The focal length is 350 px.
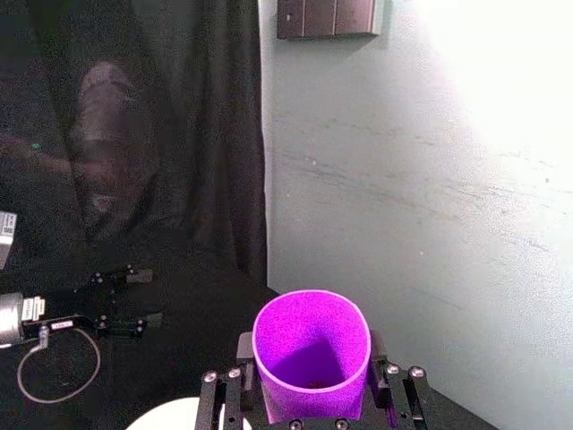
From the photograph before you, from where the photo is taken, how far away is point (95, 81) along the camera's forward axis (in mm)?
753

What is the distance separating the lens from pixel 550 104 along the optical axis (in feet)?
1.764

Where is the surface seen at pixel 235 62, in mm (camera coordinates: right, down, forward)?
(-125, -384, 878)

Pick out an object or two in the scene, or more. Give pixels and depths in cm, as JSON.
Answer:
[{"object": "cup", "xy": [311, 352], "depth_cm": 17.0}]

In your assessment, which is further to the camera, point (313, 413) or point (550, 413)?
point (550, 413)

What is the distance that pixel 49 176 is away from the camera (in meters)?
0.759

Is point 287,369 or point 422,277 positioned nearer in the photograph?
point 287,369

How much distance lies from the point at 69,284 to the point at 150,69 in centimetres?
49.9

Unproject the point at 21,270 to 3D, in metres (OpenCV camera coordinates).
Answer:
(-0.552, 0.114, 0.730)

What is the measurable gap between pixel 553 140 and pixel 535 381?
17.49 inches

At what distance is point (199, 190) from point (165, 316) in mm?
441

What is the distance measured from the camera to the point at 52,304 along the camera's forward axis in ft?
1.397

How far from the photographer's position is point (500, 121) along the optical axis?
0.589 m

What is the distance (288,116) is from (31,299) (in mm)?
694

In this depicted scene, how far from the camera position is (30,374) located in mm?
496

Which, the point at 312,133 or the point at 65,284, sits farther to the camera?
the point at 312,133

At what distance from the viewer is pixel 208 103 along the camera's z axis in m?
0.886

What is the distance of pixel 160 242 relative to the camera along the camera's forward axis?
2.762 ft
